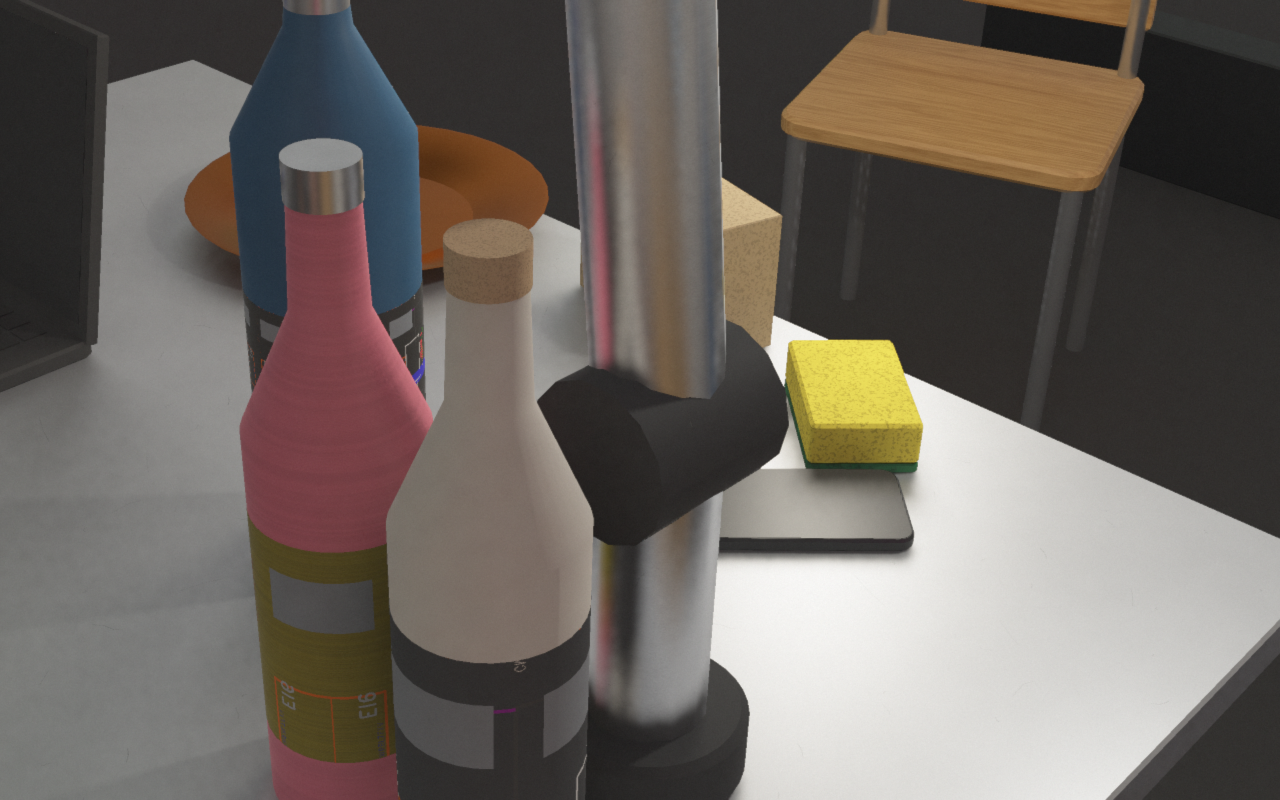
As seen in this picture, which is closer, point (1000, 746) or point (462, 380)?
point (462, 380)

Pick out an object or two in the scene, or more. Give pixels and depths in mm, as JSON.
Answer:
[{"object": "phone", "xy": [816, 511], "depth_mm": 966}]

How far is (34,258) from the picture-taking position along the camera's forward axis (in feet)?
3.62

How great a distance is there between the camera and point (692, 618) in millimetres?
735

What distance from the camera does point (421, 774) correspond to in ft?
2.19

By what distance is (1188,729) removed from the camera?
85.0 cm

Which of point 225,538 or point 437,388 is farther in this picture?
point 437,388

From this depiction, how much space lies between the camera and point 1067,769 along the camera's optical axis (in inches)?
31.85

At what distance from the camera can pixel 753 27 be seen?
4.05 metres

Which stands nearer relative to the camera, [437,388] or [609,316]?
[609,316]

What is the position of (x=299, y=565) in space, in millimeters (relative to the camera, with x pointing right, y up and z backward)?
(-134, -65, -685)

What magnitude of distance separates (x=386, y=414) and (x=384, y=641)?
0.10 meters

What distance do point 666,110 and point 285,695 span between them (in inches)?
11.62

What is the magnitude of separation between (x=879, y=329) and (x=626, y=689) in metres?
2.13

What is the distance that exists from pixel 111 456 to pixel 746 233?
1.316ft

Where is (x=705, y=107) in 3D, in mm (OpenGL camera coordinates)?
(24, 106, -632)

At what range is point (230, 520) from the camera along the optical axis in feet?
3.12

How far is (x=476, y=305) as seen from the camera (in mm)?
579
